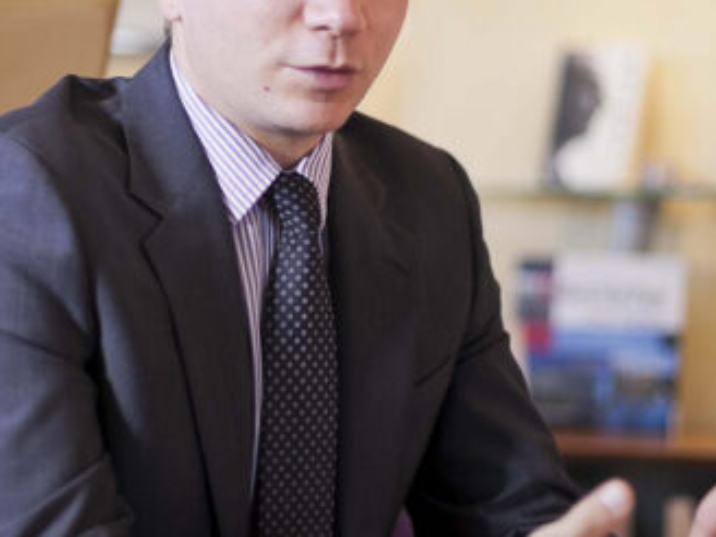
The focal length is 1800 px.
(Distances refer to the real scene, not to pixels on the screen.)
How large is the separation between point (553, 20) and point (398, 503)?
1868mm

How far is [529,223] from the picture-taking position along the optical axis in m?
3.25

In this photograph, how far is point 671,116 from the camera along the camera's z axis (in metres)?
3.20

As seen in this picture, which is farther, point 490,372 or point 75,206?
point 490,372

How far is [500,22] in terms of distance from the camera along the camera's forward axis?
10.7 ft

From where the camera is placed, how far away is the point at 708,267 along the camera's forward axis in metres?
3.19

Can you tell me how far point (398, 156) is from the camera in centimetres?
166

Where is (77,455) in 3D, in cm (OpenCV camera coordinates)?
(-19, 13, 123)

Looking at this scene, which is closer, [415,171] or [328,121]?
[328,121]

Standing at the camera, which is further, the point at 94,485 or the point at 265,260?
the point at 265,260

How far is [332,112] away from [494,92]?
6.23 ft

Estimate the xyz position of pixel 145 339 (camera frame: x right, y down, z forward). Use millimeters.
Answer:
(-158, 53, 1333)

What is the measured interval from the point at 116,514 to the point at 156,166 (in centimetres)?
30

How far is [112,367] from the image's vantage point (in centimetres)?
132

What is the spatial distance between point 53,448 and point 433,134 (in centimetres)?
212

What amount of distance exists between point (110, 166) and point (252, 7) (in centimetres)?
17

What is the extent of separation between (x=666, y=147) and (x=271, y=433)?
1927 millimetres

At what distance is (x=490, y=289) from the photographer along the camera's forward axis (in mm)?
1659

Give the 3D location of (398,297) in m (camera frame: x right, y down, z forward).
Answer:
(0.03, 0.02, 1.53)

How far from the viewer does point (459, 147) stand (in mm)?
3276

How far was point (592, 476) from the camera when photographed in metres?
3.05
